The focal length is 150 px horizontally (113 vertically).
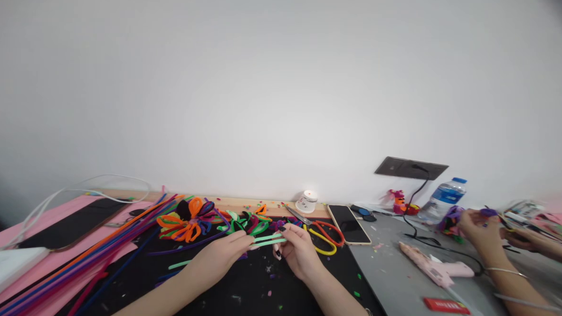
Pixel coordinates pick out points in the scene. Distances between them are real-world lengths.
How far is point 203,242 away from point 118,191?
1.019 feet

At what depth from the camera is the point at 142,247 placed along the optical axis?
310 mm

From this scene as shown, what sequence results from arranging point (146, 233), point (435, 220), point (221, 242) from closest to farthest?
point (221, 242) < point (146, 233) < point (435, 220)

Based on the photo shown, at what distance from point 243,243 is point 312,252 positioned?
12.6 centimetres

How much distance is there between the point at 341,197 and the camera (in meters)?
0.601

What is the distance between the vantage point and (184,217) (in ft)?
1.251

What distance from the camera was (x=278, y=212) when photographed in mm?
468

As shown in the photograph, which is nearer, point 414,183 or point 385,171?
point 385,171

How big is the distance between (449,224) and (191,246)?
0.827m

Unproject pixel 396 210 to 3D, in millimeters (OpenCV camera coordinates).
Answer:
(427, 258, 535)

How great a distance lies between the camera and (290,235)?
0.937ft

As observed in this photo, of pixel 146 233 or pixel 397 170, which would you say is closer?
pixel 146 233

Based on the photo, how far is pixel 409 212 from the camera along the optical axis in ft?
1.798

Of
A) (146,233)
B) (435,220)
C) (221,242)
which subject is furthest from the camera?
(435,220)

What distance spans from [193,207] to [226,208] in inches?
3.61

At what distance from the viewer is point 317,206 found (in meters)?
0.543

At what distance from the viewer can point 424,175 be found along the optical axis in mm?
523

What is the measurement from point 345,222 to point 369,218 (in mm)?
218

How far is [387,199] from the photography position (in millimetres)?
578

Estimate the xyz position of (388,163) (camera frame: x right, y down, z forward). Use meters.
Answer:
(0.348, 0.023, 0.470)

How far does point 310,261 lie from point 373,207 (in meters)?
0.430

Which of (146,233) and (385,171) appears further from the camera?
(385,171)

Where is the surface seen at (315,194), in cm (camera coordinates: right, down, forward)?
(11.2, 16.0, 48.4)
